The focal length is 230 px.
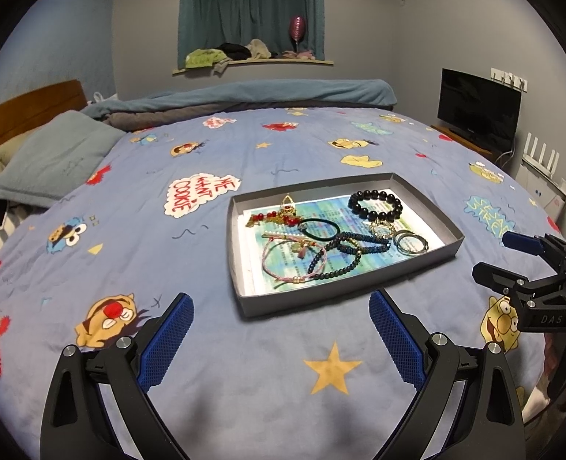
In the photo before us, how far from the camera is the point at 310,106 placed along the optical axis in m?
1.069

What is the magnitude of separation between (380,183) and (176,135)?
2.433 feet

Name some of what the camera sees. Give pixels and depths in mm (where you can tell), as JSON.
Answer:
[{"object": "black hair tie", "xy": [319, 230]}, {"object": "TV", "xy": [478, 100]}, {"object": "blue cartoon-print sheet", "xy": [172, 253], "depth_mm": 285}, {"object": "black bead bracelet", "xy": [375, 206]}, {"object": "grey pillow", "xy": [52, 162]}, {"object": "shallow grey tray", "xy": [348, 287], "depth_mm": 216}]

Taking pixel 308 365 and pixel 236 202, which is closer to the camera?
pixel 308 365

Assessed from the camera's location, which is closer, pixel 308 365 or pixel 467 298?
pixel 308 365

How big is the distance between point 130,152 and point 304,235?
0.722m

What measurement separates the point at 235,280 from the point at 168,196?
0.284m

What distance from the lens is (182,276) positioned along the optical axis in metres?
0.256

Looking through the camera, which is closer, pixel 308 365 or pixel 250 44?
pixel 308 365

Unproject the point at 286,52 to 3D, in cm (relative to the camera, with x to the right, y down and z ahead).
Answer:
(4.5, -206.2, 203.1)

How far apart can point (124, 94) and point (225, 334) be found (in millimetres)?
2545

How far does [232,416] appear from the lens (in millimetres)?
134

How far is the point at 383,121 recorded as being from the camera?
842 mm

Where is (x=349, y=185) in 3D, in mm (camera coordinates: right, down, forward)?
(113, -76, 370)

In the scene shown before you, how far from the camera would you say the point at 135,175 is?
1.616 feet

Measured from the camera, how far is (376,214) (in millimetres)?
318

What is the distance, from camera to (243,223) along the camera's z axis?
0.332 meters

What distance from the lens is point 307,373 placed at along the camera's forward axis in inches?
6.53
